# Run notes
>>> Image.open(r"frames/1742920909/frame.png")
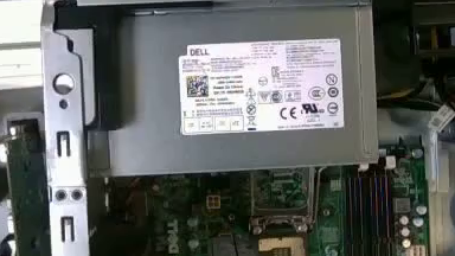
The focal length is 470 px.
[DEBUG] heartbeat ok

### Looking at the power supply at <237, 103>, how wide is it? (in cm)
7.6

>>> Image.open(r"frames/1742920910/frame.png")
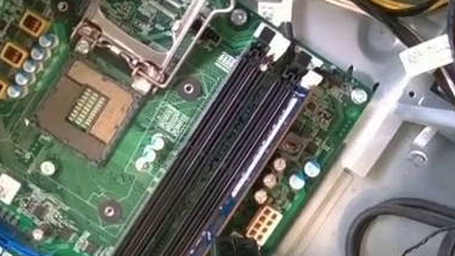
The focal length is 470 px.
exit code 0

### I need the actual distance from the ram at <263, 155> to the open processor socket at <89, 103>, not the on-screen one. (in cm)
9.2

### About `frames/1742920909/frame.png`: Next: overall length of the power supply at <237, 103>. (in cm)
12.0

